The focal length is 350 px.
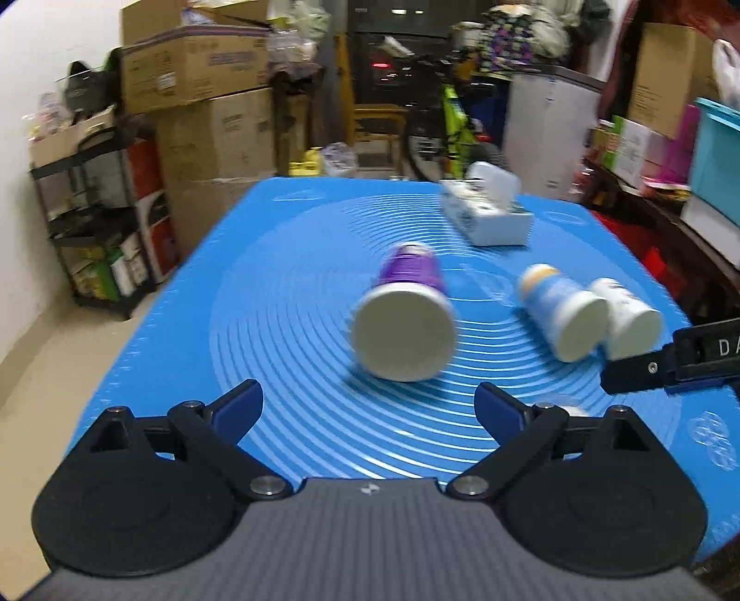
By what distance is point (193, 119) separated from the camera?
2.652 feet

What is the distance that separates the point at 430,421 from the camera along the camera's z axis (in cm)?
23.6

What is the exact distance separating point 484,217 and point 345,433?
32.0 cm

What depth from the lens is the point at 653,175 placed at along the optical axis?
2.477 ft

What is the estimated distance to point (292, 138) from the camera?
4.947ft

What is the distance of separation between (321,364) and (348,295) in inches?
3.81

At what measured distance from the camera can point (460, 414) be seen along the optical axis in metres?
0.241

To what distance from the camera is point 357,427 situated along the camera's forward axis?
0.230 m

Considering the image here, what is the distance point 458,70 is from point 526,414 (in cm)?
274.2

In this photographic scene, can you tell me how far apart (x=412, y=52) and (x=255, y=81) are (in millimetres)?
707

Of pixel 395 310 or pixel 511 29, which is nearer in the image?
pixel 395 310

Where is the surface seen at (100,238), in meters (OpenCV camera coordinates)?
(-0.803, -0.187, 0.781)

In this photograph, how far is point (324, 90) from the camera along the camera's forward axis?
1871mm

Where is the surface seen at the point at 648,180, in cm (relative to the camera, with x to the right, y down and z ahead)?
(84.1, -36.6, 74.4)

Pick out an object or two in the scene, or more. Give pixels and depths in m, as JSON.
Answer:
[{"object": "black shelf rack", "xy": [93, 217], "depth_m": 0.727}, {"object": "blue mat", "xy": [287, 296], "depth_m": 0.346}, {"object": "purple cup", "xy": [407, 315], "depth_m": 0.233}]

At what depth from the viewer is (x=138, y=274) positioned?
98.7cm

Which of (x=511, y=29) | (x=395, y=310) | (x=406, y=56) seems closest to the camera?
(x=395, y=310)
